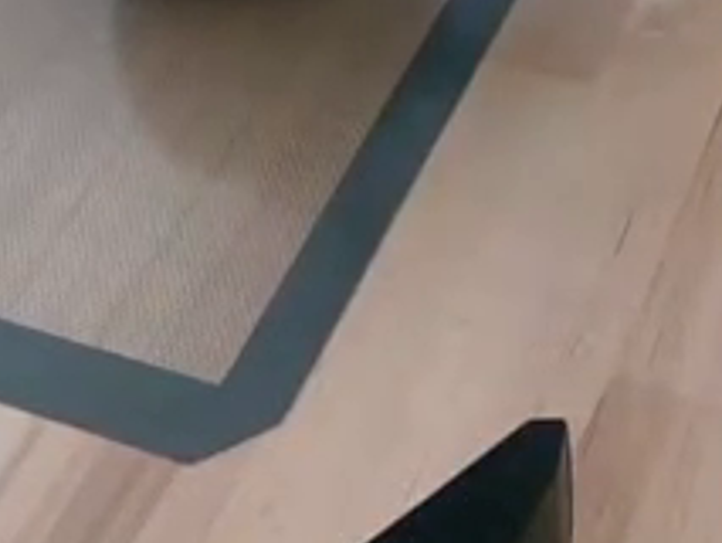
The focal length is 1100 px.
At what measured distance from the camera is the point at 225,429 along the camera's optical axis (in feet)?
1.128

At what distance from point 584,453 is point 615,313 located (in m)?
0.045

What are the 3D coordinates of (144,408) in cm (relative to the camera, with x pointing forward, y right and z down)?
(35.7, -6.2, 4.1)

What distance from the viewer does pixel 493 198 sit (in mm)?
360

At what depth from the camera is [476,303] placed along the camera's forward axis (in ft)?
1.115

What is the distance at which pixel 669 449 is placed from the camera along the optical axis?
0.293 meters

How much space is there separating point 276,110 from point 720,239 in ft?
0.553

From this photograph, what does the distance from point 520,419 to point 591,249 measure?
0.198 feet

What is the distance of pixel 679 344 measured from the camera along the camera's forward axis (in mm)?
310

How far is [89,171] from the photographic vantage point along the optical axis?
421 millimetres

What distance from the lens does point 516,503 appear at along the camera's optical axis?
84 mm

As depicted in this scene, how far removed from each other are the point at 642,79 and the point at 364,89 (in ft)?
0.326

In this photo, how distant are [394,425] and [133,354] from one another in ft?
0.301

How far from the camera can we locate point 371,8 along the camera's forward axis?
0.426 meters

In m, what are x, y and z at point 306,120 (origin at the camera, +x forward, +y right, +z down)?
(0.404, -0.017, -0.053)

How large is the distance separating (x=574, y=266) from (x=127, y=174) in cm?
16.7

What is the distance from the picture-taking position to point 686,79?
0.362 metres

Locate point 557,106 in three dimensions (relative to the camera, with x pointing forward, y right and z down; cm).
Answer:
(37.3, 6.7, -5.6)
